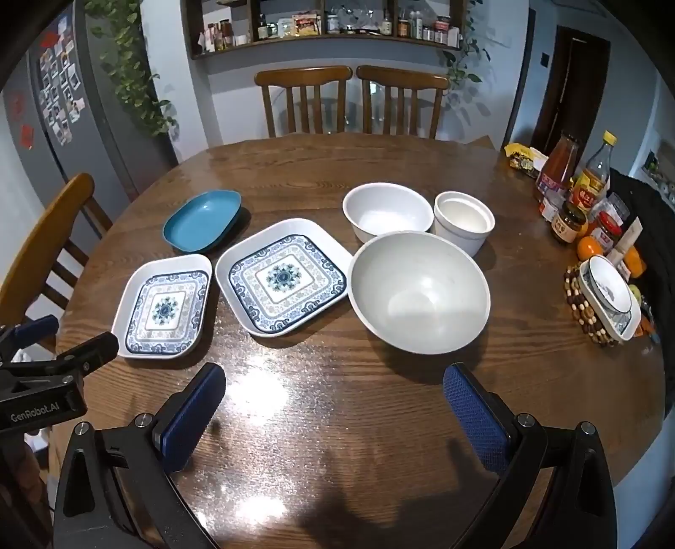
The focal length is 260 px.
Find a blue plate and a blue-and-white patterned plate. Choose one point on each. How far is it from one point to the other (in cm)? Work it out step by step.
Blue plate: at (205, 220), depth ≈ 37.1 cm
Blue-and-white patterned plate: at (289, 279), depth ≈ 29.5 cm
Gap across the image ≈ 18.5 cm
Depth gap = 37.1 - 29.5 = 7.6 cm
Straight-line distance = √(gap across the image² + depth gap²) = √(18.5² + 7.6²) = 20.0 cm
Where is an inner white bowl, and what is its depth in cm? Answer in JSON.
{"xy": [418, 292], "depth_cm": 27.3}
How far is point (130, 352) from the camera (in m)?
0.23
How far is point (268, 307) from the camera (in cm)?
27.4
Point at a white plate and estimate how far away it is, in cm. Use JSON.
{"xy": [158, 321], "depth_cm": 26.3}
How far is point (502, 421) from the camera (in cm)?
6.3
